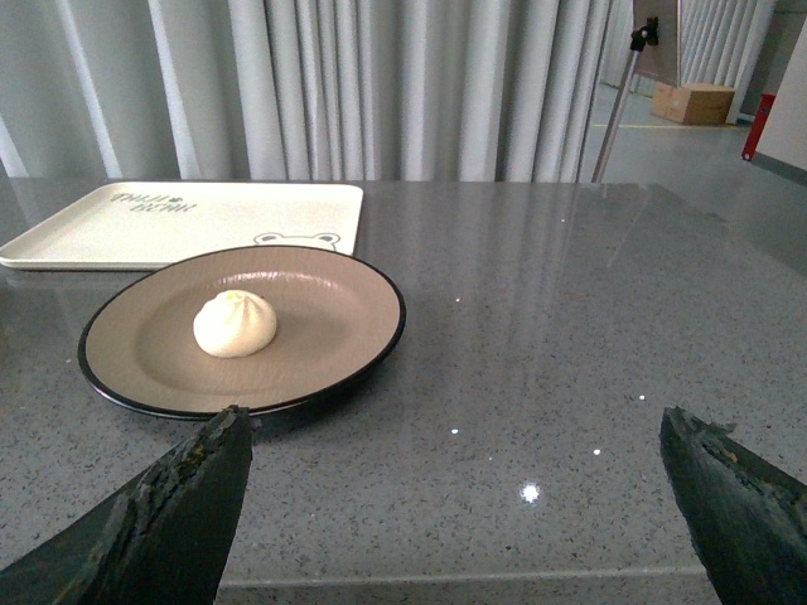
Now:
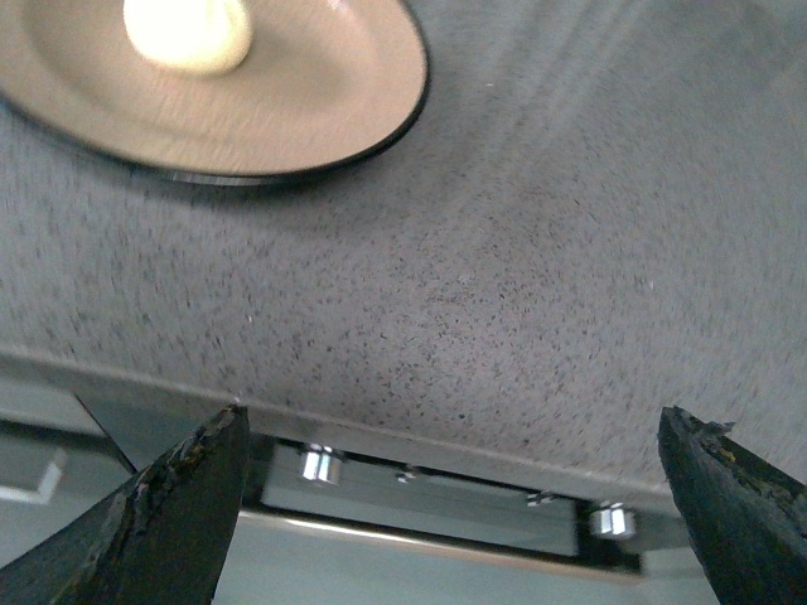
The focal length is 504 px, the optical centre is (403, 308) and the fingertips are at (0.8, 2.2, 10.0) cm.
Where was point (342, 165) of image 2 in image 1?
[356, 377]
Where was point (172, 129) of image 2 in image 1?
[234, 391]
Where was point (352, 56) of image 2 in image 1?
[347, 311]
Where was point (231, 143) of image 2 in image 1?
[275, 388]
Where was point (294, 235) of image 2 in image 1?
[334, 444]
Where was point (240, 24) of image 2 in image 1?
[267, 317]
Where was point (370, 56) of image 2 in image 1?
[359, 306]
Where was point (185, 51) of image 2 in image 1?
[235, 342]
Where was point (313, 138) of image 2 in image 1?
[331, 367]
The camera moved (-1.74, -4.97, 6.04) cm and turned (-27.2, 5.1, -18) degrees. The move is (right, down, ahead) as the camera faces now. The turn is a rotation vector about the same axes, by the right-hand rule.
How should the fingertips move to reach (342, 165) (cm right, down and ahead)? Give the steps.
Match in image 1: (356, 377)
Lens distortion: small
Corrected for the turn = (356, 377) rotated by (27.2, -5.1, 18) degrees = (325, 106)
Disparity in y = 106 - 165 = -59 px
Pixels from centre = 106 - 308 = -202 px
Depth = (focal length * move down - pixels from centre * move ahead) / disparity = (504 * (-4.97) - (-202) * 6.04) / (-59) = (-2504.88 - (-1220.08)) / (-59) = -1284.8 / (-59) = 21.8 cm
Right of the camera = (x - centre x) * depth / focal length = (342 - 403) * 21.8 / 504 = -2.6 cm
Down from the camera = (y - centre y) * depth / focal length = (165 - 308) * 21.8 / 504 = -6.2 cm
From the fingertips = (right, down, depth) - fingertips = (-2.6, -6.2, 21.8) - (0.8, 2.2, 10.0) = (-3.4, -8.4, 11.8) cm
Between the fingers? no
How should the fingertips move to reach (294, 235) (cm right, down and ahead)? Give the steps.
Match in image 1: (334, 444)
Lens distortion: small
Corrected for the turn = (334, 444) rotated by (27.2, -5.1, 18) degrees = (286, 168)
Disparity in y = 168 - 235 = -67 px
Pixels from centre = 168 - 308 = -140 px
Depth = (focal length * move down - pixels from centre * move ahead) / disparity = (504 * (-4.97) - (-140) * 6.04) / (-67) = (-2504.88 - (-845.6)) / (-67) = -1659.28 / (-67) = 24.8 cm
Right of the camera = (x - centre x) * depth / focal length = (294 - 403) * 24.8 / 504 = -5.4 cm
Down from the camera = (y - centre y) * depth / focal length = (235 - 308) * 24.8 / 504 = -3.6 cm
From the fingertips = (right, down, depth) - fingertips = (-5.4, -3.6, 24.8) - (0.8, 2.2, 10.0) = (-6.2, -5.8, 14.8) cm
Between the fingers? no
